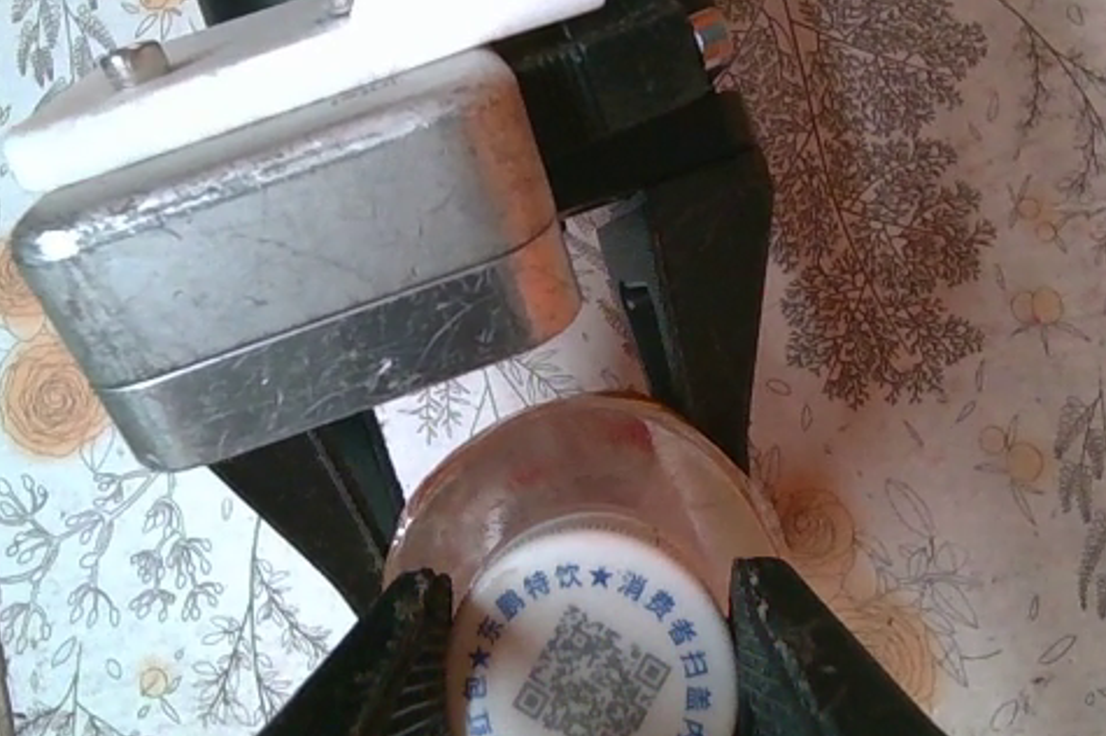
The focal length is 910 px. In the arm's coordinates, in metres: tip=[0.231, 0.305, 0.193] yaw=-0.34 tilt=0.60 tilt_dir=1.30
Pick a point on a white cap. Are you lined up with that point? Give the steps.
White cap: pixel (592, 655)
Where the gripper would land if lowered vertically: (585, 608)
Error right in the image: about 0.001 m
Error up in the image: about -0.003 m
Image right, in the arm's axes = (cos(yaw), sin(yaw)) = (cos(-0.34), sin(-0.34)) = (0.943, -0.333)
Image up, in the arm's axes = (-sin(yaw), cos(yaw)) = (0.333, 0.943)
Move = error right * image right + error up * image up = 0.001 * (0.943, -0.333) + (-0.003) * (0.333, 0.943) = (0.000, -0.003) m
Target = tip + move = (0.231, 0.305) + (0.000, -0.003) = (0.231, 0.302) m
Distance to move = sqrt(0.000^2 + (-0.003)^2) = 0.003 m
Lined up (within 0.02 m)? 0.003 < 0.02, so yes
